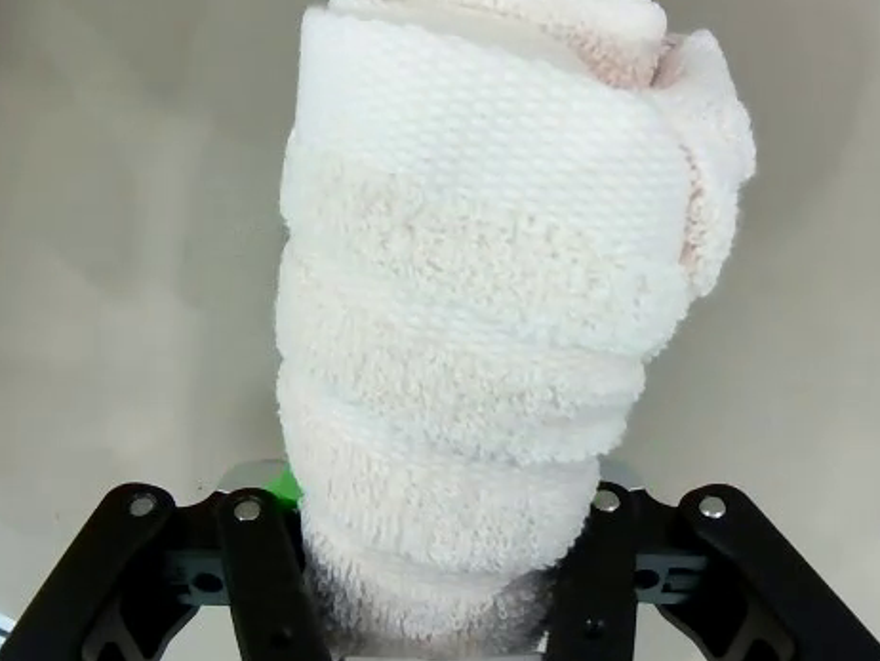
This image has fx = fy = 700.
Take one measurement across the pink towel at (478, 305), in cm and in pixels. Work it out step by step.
Physical span ≈ 5.4 cm
Edge pixels: (279, 279), (674, 331)
Span in the image = √((674 - 279)² + (331 - 279)²) = 398 px
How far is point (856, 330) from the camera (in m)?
0.157
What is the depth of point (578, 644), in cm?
7.7
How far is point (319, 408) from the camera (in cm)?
9.1
